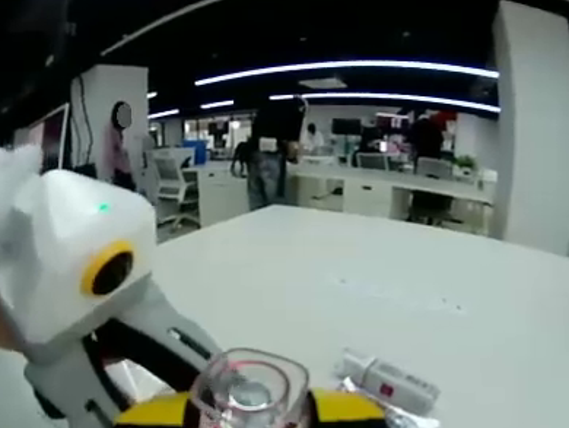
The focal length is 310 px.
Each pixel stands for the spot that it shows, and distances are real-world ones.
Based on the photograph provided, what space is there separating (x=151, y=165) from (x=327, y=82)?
3568 mm

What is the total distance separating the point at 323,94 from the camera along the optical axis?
5476 millimetres

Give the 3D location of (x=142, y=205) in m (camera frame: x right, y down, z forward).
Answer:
(-0.054, -0.005, 0.109)

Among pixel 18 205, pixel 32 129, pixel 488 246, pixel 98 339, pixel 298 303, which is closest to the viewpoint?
pixel 18 205

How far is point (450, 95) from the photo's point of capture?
4.57 meters

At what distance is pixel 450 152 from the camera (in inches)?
184.14

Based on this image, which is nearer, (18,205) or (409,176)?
(18,205)

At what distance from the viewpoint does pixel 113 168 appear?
357.2cm

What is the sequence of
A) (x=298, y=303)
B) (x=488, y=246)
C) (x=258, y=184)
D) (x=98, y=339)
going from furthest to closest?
1. (x=258, y=184)
2. (x=488, y=246)
3. (x=298, y=303)
4. (x=98, y=339)

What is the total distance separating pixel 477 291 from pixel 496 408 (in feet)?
1.05

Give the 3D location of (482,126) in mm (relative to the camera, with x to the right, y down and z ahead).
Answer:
(3461, -1641, 4409)

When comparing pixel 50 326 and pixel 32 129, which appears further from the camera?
pixel 32 129

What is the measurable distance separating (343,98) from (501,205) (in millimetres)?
3897

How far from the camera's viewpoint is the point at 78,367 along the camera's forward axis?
9.9cm

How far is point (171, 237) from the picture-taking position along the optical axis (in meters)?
3.06

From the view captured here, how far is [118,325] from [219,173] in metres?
2.91

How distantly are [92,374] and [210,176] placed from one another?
301.2cm

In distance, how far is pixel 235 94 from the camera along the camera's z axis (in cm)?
552.7

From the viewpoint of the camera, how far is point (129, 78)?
412.4 centimetres

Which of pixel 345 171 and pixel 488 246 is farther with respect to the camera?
pixel 345 171

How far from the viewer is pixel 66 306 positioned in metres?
0.09

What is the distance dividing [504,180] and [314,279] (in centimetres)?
246.2

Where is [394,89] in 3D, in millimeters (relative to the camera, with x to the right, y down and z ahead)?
(2014, -2290, 5012)
